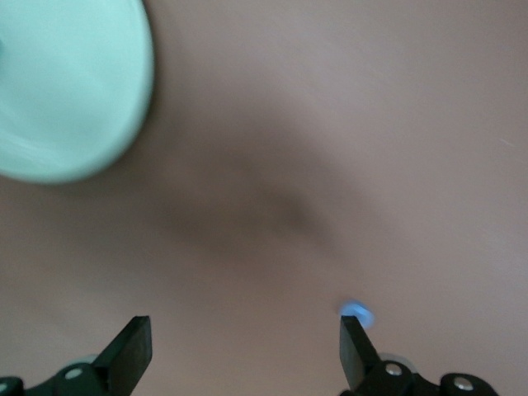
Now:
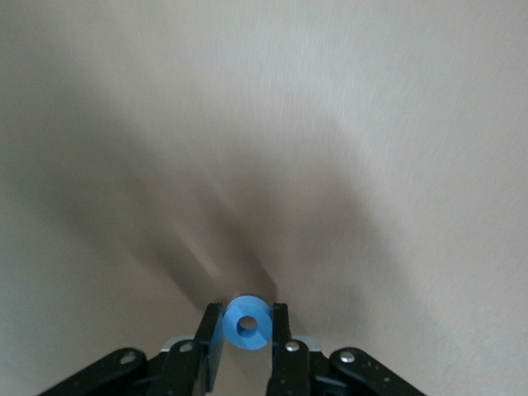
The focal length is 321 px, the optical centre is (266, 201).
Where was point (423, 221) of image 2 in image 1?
[449, 218]
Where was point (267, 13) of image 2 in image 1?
[345, 132]
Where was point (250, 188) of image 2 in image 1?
[350, 222]
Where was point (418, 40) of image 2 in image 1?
[431, 128]
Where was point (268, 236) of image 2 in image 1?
[364, 244]
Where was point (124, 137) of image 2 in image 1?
[275, 211]
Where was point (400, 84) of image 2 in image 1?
[425, 152]
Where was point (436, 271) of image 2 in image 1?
[461, 242]
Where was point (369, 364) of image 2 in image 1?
on the gripper
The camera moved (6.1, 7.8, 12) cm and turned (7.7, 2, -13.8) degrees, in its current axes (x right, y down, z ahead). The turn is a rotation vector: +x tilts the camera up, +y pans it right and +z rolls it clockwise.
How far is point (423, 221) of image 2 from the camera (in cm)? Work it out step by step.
Same point in image 1: (449, 218)
Lens distortion: small
With the camera's turn undone = (449, 218) rotated by (-7.7, -2, 13.8) degrees = (424, 303)
Shift in y = 303 - 221 = 82 px
Pixels from centre = 303 - 201 = 102 px
Depth = (focal length · move down - pixels from centre · move ahead) / shift = (321 · 7.8 - 102 · 12) / 82 = (2503.8 - 1224) / 82 = 1279.8 / 82 = 15.6 cm
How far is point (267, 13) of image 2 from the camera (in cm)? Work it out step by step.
Same point in image 1: (345, 132)
Lens distortion: small
With the camera's turn undone = (345, 132) rotated by (-7.7, -2, 13.8) degrees = (341, 195)
Shift in y = 195 - 13 = 182 px
Pixels from centre = 195 - 201 = -6 px
Depth = (focal length · move down - pixels from centre · move ahead) / shift = (321 · 7.8 - (-6) · 12) / 182 = (2503.8 - (-72)) / 182 = 2575.8 / 182 = 14.2 cm
